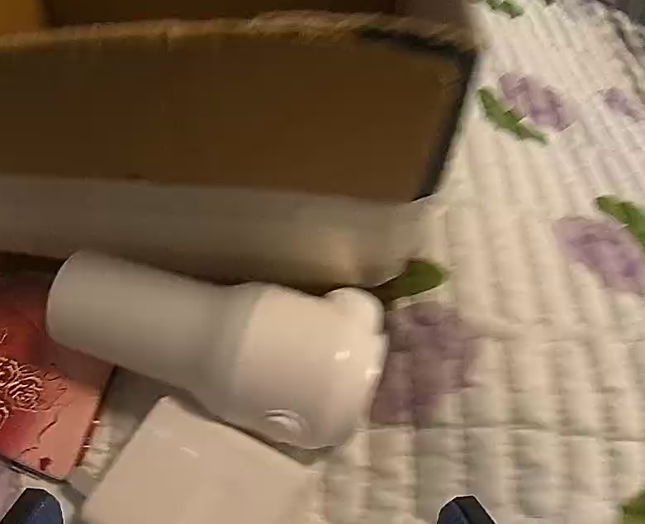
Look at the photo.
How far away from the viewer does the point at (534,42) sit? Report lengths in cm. 31.6 centimeters
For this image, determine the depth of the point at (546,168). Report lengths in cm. 22.4 centimeters
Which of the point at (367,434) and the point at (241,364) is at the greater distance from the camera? The point at (367,434)
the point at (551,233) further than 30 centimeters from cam No
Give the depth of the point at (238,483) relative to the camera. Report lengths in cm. 12.4 centimeters
